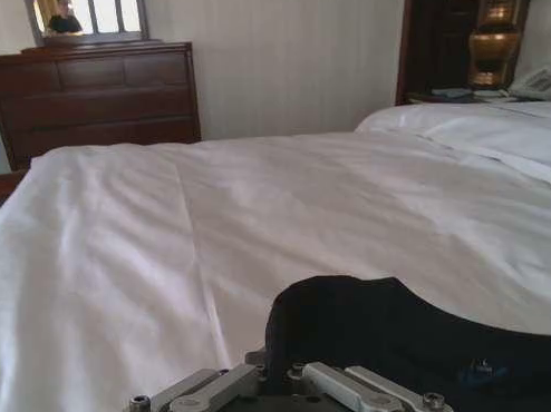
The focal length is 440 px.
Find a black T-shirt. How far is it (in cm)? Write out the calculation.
Location: (69, 23)
Opposite edges: (48, 24), (79, 24)
Apparent size = 79 − 48 = 31 px
True size ≈ 18.3 cm
Depth = focal length × true size ÷ apparent size = 440 × 18.3 ÷ 31 = 259.7 cm
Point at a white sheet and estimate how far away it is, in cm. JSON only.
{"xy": [131, 268], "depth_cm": 59.5}
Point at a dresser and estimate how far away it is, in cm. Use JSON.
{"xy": [104, 95], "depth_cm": 250.2}
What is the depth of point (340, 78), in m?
3.19
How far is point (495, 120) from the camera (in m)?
1.03
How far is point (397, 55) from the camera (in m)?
3.20
